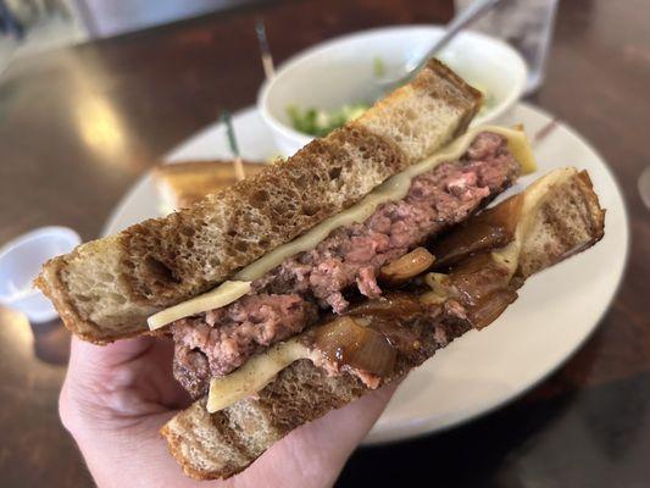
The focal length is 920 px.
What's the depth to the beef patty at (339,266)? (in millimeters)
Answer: 235 mm
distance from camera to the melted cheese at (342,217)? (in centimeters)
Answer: 24.3 cm
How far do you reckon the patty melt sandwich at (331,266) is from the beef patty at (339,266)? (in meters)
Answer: 0.002 m
